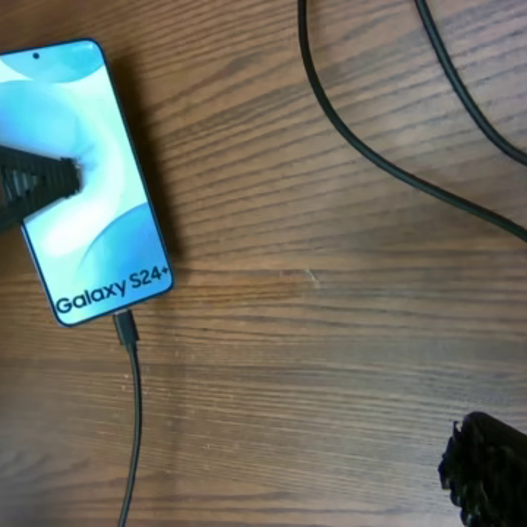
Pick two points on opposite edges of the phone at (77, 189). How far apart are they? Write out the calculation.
Actual size ≈ 15.4 cm
Edge pixels: (30, 48), (117, 309)
Apparent size = √((117 - 30)² + (309 - 48)²) = 275 px
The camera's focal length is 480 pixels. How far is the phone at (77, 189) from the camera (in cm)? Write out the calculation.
Depth = focal length × actual size / apparent size = 480 × 15.4 / 275 = 26.9 cm
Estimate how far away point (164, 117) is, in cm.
31.0
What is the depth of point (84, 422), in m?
0.396
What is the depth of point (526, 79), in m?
0.224
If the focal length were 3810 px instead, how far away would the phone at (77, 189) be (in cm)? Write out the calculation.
Depth = focal length × actual size / apparent size = 3810 × 15.4 / 275 = 213.4 cm
